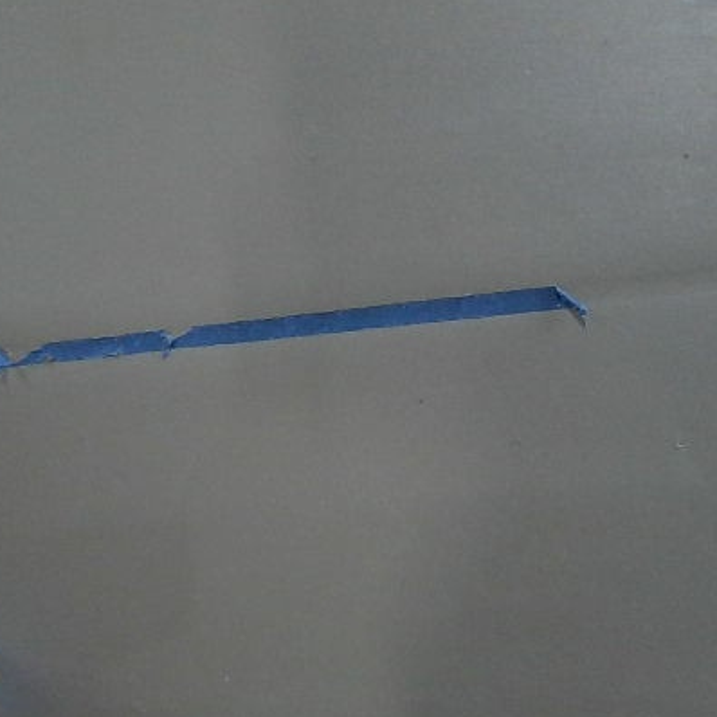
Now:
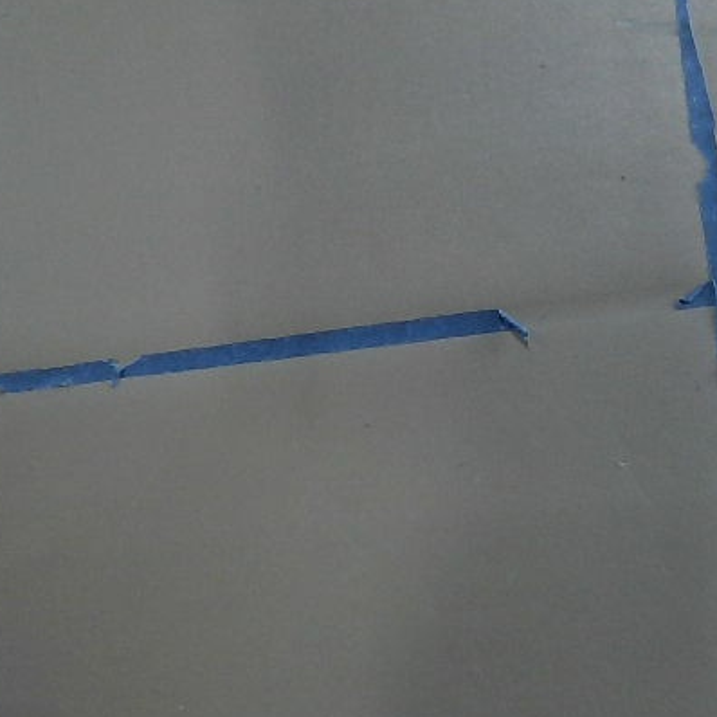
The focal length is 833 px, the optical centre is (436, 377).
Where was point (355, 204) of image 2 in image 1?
[412, 178]
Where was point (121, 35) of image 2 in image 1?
[177, 5]
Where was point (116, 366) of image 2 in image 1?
[167, 337]
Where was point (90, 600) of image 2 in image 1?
[137, 570]
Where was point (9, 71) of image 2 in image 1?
[64, 40]
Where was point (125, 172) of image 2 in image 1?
[179, 142]
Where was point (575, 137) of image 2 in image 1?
[638, 114]
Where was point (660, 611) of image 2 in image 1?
[715, 594]
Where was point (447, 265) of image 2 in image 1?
[504, 241]
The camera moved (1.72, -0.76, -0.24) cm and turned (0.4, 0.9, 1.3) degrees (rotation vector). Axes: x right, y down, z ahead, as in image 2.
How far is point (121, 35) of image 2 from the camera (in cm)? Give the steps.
In image 1: (177, 5)
Lens distortion: small
Without the rotation = (177, 5) rotated by (-0.4, -0.9, -1.3) degrees = (155, 16)
Parallax in x = 155 − 121 = 34 px
Pixels from centre = 155 − 436 = -281 px
Depth = (focal length × move right − pixels from centre × move ahead) ÷ parallax = (833 × 1.72 − (-281) × (-0.24)) ÷ 34 = (1432.76 − 67.44) ÷ 34 = 1365.32 ÷ 34 = 40.2 cm
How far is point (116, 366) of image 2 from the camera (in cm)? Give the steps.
In image 1: (167, 337)
Lens distortion: small
Without the rotation = (167, 337) rotated by (-0.4, -0.9, -1.3) degrees = (152, 349)
Parallax in x = 152 − 116 = 36 px
Pixels from centre = 152 − 436 = -284 px
Depth = (focal length × move right − pixels from centre × move ahead) ÷ parallax = (833 × 1.72 − (-284) × (-0.24)) ÷ 36 = (1432.76 − 68.16) ÷ 36 = 1364.6 ÷ 36 = 37.9 cm
